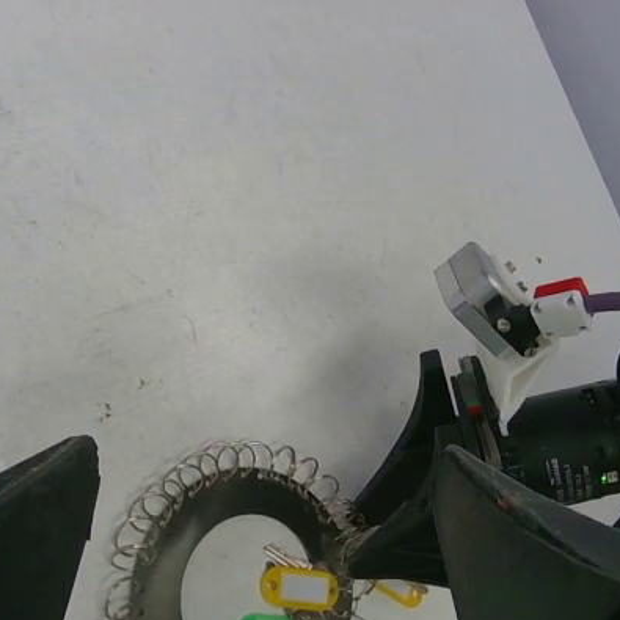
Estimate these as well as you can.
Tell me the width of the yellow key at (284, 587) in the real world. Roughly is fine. About 22 millimeters
